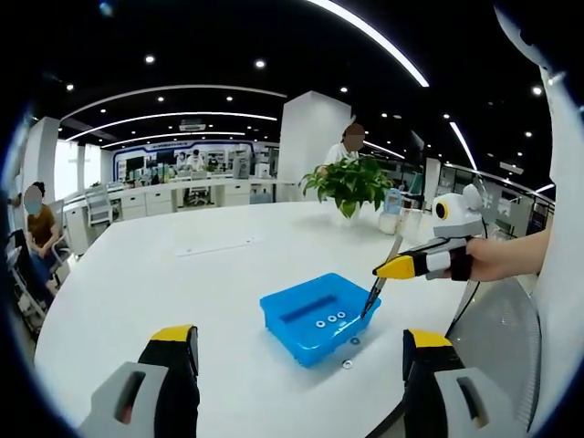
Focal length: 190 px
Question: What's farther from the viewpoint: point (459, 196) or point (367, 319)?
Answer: The farther one is point (367, 319).

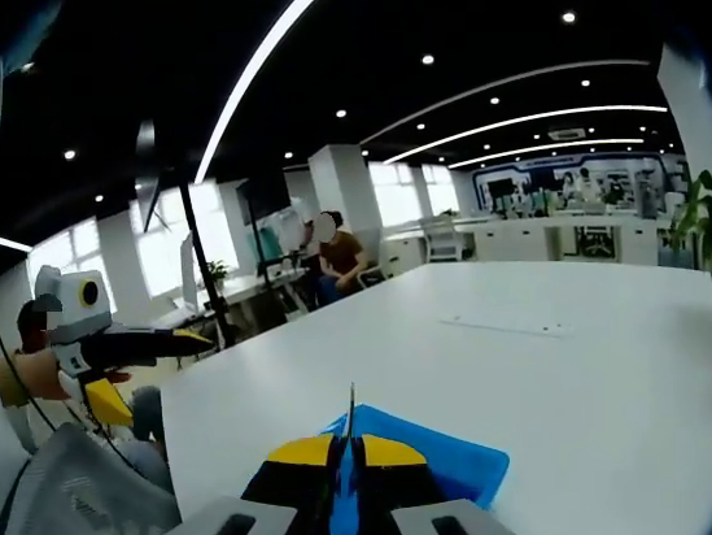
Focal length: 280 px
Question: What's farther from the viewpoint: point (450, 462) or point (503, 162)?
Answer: The farther one is point (503, 162).

